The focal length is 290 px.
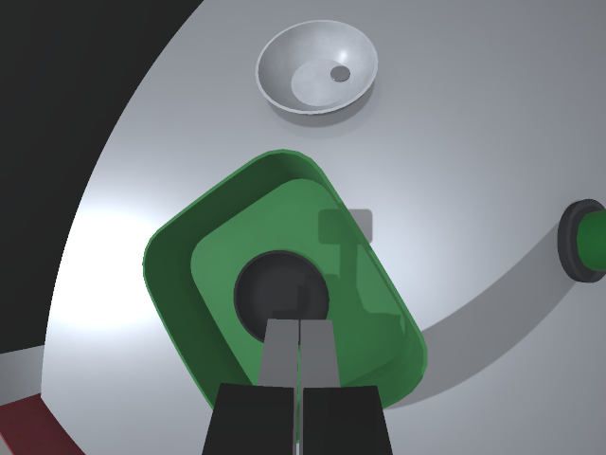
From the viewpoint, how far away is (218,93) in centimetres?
30.6

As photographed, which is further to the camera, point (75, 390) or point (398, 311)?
point (75, 390)

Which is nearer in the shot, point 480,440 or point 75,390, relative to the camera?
point 480,440

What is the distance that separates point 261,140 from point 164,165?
4.99 inches

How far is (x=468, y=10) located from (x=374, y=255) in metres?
0.354

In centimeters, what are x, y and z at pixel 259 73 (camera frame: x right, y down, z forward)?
(-4.3, -15.4, 25.5)

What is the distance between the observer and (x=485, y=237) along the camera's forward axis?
23.6cm

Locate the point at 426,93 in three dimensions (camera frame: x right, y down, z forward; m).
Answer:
(0.130, -0.141, 0.258)

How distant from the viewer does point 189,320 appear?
239 millimetres

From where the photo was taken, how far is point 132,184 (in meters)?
0.319

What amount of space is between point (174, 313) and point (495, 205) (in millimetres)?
316

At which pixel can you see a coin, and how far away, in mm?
(340,73), 270 mm

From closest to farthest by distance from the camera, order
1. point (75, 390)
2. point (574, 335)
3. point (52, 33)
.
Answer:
1. point (574, 335)
2. point (52, 33)
3. point (75, 390)

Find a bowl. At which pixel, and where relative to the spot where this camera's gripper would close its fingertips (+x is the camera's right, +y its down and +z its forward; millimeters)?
(279,291), offset (-20, 14, 138)

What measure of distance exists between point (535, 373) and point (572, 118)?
300 mm

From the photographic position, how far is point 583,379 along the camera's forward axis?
0.615ft

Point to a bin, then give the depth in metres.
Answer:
[256,225], 0.277 metres

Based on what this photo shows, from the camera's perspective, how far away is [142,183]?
0.316 metres

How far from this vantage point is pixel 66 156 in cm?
41.1

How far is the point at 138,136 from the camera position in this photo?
12.81 inches
